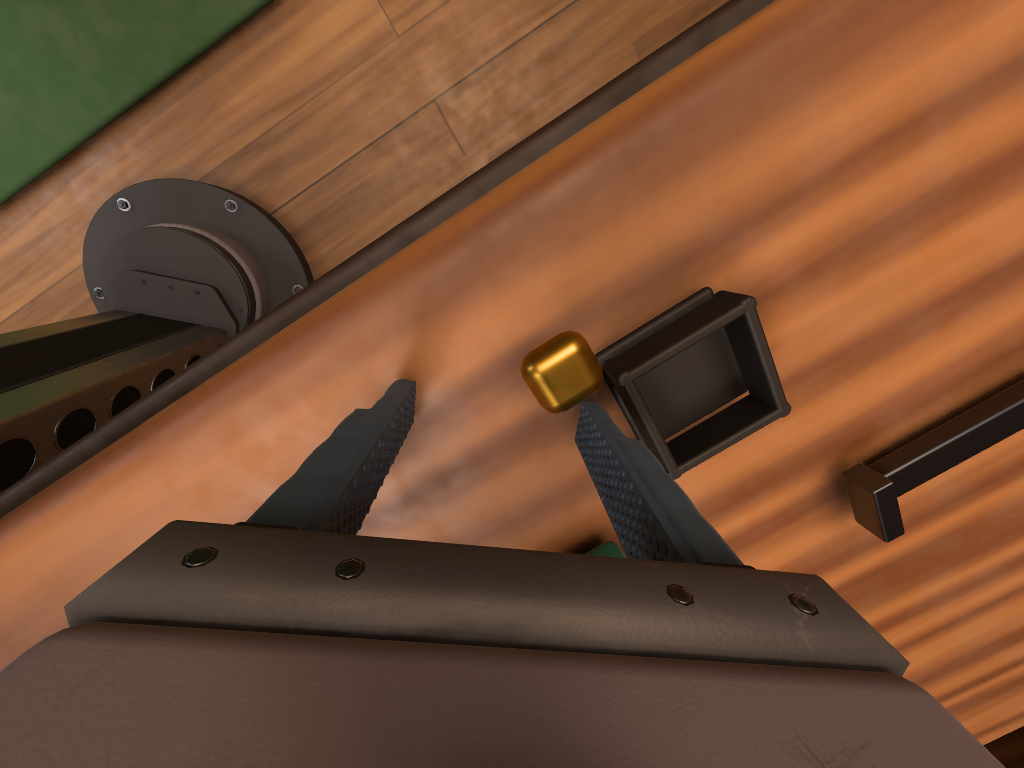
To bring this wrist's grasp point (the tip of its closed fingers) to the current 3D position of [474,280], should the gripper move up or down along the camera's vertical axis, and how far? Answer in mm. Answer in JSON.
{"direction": "up", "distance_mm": 65}

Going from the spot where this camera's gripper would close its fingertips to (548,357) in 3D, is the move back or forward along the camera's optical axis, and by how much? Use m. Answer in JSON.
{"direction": "back", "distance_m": 0.058}

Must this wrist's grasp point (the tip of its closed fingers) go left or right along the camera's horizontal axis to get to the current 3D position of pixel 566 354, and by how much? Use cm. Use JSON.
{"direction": "right", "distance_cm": 2.9}

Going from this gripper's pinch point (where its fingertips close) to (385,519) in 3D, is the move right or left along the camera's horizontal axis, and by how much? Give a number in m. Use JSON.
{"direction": "left", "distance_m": 0.068}

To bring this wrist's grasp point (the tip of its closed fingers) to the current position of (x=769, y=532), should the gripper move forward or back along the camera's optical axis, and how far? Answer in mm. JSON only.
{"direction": "forward", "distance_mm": 70}

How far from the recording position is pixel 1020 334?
245mm

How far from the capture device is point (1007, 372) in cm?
25.5

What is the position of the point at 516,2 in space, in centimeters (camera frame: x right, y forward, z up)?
(1.0, 84.5, 83.3)

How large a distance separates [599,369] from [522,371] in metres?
0.03

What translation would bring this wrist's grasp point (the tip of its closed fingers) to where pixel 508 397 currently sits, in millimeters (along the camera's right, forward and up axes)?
(6, 5, 7)

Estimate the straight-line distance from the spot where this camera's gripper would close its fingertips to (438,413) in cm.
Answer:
3.3

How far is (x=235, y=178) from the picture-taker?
88.9 cm

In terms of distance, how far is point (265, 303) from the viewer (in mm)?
920

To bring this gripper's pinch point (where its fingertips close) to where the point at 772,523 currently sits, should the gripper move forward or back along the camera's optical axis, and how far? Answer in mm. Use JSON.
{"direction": "forward", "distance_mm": 67}

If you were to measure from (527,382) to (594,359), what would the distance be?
0.093 ft

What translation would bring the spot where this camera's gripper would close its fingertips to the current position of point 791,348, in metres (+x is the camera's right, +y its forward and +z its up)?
(0.171, 0.018, 0.036)

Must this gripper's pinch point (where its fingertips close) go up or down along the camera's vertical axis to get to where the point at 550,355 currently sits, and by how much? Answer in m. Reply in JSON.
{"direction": "up", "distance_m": 0.026}

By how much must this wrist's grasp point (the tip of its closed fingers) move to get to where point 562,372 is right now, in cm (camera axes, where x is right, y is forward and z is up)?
(2.7, -5.7, 1.9)

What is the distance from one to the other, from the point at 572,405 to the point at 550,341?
1.11 inches

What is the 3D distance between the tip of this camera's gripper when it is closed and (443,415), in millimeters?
30
